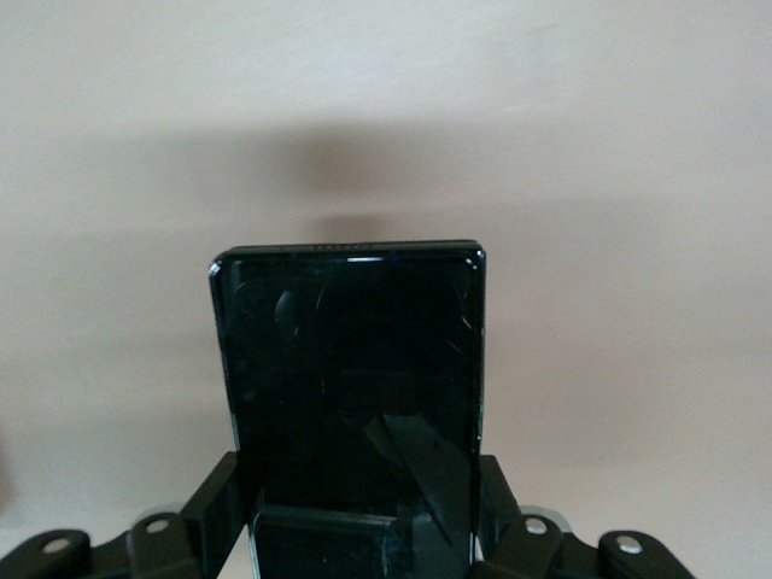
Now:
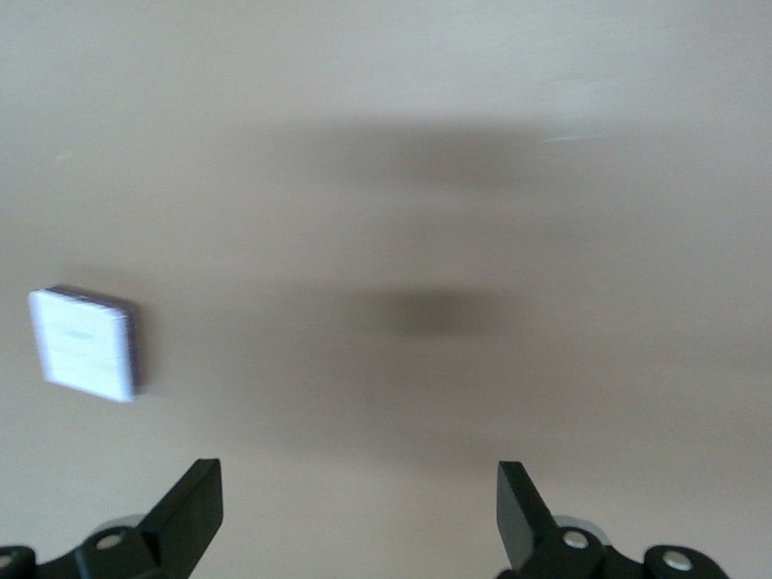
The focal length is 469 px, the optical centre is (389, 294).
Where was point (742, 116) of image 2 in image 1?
[754, 51]
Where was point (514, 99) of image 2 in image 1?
[482, 54]
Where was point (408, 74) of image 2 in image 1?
[336, 30]
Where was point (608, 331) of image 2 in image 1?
[619, 332]
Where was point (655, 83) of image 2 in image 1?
[653, 19]
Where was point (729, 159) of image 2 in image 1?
[741, 107]
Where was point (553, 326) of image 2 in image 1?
[555, 338]
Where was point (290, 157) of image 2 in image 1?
[180, 166]
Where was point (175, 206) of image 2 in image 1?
[12, 259]
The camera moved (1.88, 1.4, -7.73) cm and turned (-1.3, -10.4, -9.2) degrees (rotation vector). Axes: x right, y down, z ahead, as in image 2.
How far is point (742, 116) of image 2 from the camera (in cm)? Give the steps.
In image 1: (754, 51)
Lens distortion: small
With the camera's turn undone = (754, 51) rotated by (1.3, 10.4, 9.2) degrees = (967, 70)
Shift in x = 967 - 742 = 225 px
Pixels from centre = 967 - 389 = 578 px
Depth = (focal length × move right - pixels from centre × move ahead) / shift = (469 × 1.88 - 578 × (-7.73)) / 225 = (881.72 - (-4467.94)) / 225 = 5349.66 / 225 = 23.8 cm
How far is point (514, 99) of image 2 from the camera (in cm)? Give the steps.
In image 1: (482, 54)
Lens distortion: small
With the camera's turn undone = (482, 54) rotated by (1.3, 10.4, 9.2) degrees = (618, 51)
Shift in x = 618 - 514 = 104 px
Pixels from centre = 618 - 389 = 229 px
Depth = (focal length × move right - pixels from centre × move ahead) / shift = (469 × 1.88 - 229 × (-7.73)) / 104 = (881.72 - (-1770.17)) / 104 = 2651.89 / 104 = 25.5 cm
